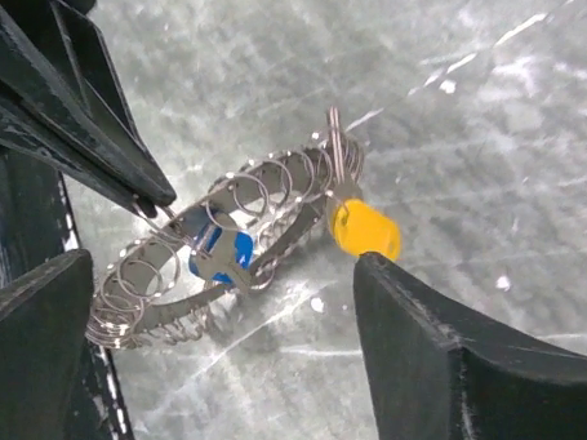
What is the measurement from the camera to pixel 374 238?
9.90 inches

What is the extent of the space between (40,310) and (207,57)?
0.303 m

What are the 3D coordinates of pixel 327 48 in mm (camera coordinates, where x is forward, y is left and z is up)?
(352, -20, 109)

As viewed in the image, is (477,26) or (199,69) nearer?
(477,26)

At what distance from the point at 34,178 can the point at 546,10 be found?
0.356 metres

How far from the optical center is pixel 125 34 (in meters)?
0.414

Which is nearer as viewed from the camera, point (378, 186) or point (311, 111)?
point (378, 186)

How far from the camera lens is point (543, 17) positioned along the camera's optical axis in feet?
1.025

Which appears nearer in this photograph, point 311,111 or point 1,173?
point 311,111

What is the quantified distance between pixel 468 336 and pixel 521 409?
2.6 centimetres

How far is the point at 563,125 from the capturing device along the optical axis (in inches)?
11.61

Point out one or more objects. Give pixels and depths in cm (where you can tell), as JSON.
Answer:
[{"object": "keyring", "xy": [268, 190]}, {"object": "yellow-headed key", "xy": [365, 227]}, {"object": "blue-headed key", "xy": [219, 249], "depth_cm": 21.5}]

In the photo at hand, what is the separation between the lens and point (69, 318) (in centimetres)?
12.7

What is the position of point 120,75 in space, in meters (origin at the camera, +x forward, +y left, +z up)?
(0.404, 0.130, 0.108)

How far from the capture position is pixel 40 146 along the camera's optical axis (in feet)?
0.542

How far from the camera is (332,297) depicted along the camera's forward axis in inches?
12.26

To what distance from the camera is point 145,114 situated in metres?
0.387

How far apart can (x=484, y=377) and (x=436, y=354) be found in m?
0.016
